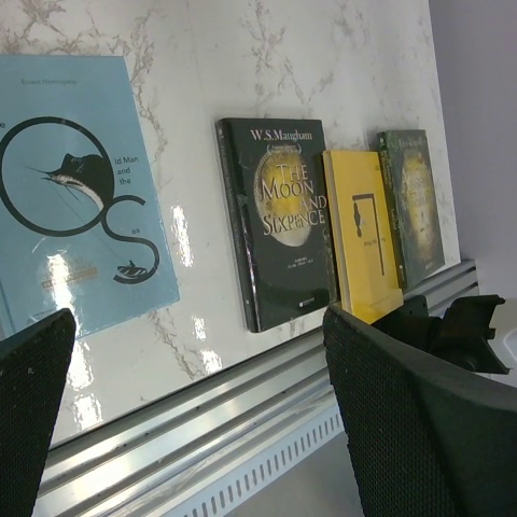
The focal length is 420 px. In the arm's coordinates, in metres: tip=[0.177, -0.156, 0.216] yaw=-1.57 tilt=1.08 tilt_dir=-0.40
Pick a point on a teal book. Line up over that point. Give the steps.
Teal book: pixel (42, 135)
Where the gripper would land: (44, 301)
Offset right in the image ~ -0.005 m
Offset up in the image ~ 0.123 m
Image right, in the arm's axes = (cos(yaw), sin(yaw)) = (cos(-1.57), sin(-1.57)) = (0.001, -1.000)
Image up, in the arm's axes = (-sin(yaw), cos(yaw)) = (1.000, 0.001)
Move = offset right * image right + offset up * image up = -0.005 * (0.001, -1.000) + 0.123 * (1.000, 0.001) = (0.123, 0.005) m
New position = tip + move = (0.177, -0.156) + (0.123, 0.005) = (0.300, -0.151) m
Distance to move = sqrt(0.123**2 + 0.005**2) = 0.123 m
Lined up before moving (within 0.02 m)? 0.123 >= 0.02, so no
